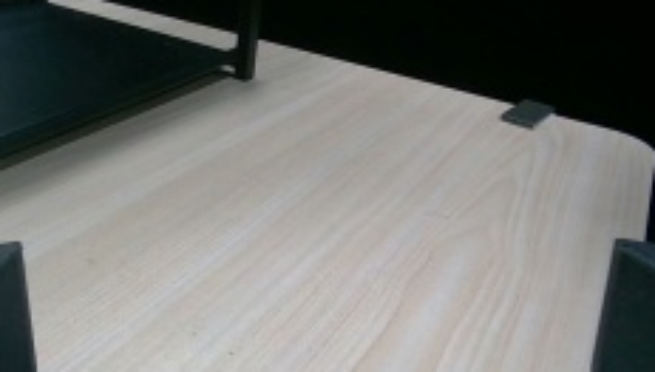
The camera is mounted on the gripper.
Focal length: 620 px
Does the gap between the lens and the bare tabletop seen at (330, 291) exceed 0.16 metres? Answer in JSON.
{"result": true}
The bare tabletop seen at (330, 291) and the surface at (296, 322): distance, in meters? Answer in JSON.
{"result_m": 0.02}
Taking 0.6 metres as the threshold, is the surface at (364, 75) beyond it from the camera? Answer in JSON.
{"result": false}
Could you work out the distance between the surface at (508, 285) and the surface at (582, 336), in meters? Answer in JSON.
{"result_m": 0.03}
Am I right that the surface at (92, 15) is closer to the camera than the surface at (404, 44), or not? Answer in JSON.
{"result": true}
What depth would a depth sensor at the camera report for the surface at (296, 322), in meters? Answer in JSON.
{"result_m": 0.19}
